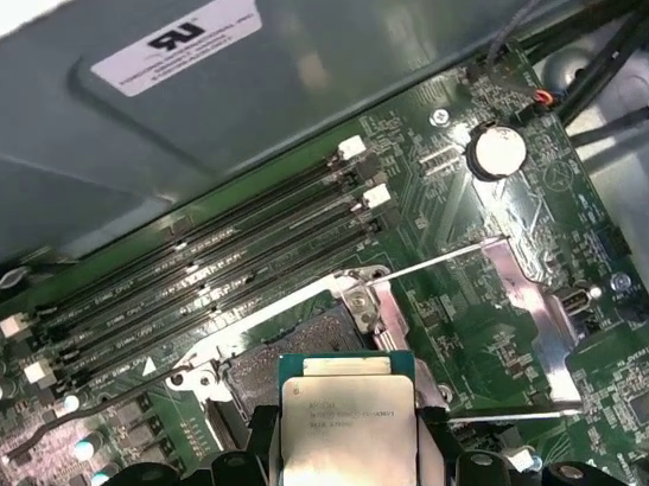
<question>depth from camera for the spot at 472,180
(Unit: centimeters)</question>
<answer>19.5 centimeters.</answer>
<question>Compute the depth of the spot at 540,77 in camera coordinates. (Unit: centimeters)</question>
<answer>21.1 centimeters.</answer>
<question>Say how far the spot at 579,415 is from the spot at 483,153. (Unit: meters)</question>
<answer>0.116 meters.</answer>
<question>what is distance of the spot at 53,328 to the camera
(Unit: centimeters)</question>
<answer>18.8 centimeters.</answer>
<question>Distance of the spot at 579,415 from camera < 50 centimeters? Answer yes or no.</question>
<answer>Yes.</answer>
